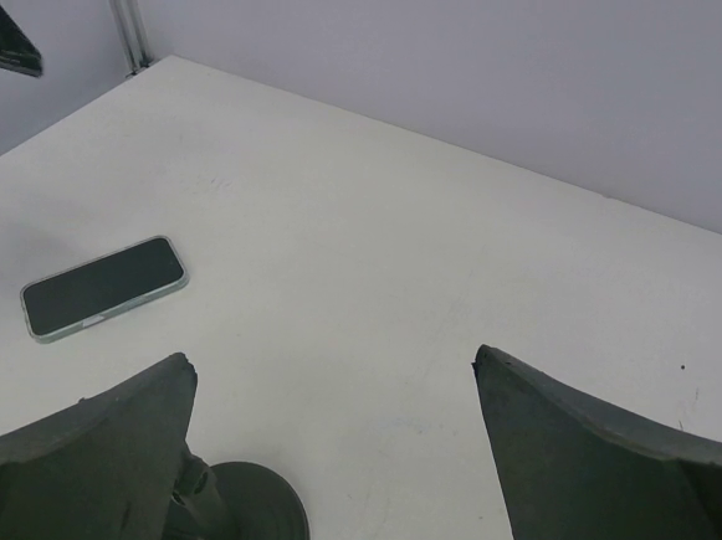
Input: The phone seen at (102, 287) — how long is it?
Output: 150mm.
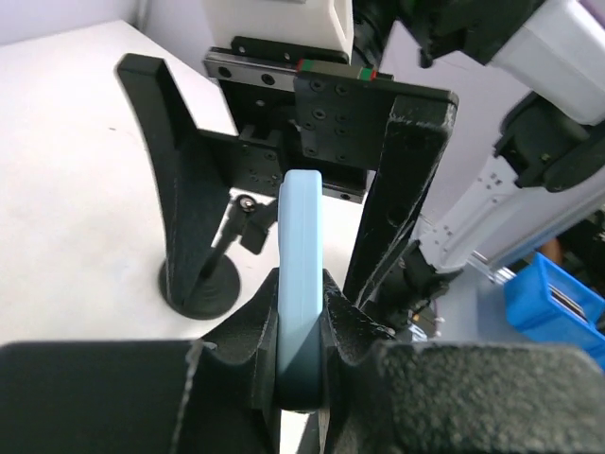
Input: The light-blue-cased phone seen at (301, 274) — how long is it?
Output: 66mm.
